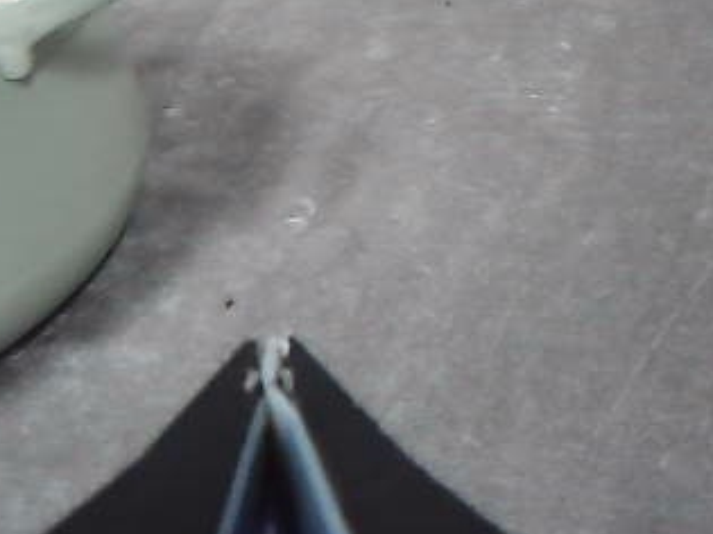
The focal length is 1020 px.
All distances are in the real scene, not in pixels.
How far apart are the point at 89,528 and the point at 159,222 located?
31.3 cm

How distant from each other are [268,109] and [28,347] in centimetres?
16.2

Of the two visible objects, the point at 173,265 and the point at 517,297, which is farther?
the point at 173,265

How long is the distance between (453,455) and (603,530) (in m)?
0.042

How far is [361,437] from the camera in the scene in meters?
0.103

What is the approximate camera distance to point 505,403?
0.295m

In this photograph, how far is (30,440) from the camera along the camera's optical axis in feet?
1.012

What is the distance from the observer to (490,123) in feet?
1.360

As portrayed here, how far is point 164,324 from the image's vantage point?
0.342m

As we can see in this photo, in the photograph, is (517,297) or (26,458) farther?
(517,297)

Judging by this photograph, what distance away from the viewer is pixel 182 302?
351 mm

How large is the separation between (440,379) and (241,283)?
0.085 m

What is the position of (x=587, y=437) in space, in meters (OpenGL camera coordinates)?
(0.061, -0.045, -0.283)

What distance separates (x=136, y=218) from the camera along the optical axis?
15.57 inches

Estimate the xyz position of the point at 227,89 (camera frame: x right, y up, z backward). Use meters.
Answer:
(-0.060, 0.083, -0.471)

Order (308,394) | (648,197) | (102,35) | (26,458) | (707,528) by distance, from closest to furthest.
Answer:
(308,394)
(707,528)
(26,458)
(102,35)
(648,197)

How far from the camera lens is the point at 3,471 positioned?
0.983ft

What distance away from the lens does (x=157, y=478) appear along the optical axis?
0.304 feet

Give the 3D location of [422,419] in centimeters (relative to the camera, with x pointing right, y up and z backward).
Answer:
(1.8, -4.3, -29.4)

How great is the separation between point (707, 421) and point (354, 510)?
21.4 cm

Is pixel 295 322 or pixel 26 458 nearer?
pixel 26 458

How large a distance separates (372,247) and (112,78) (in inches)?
4.23

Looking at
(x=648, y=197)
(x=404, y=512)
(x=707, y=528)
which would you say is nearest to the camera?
(x=404, y=512)
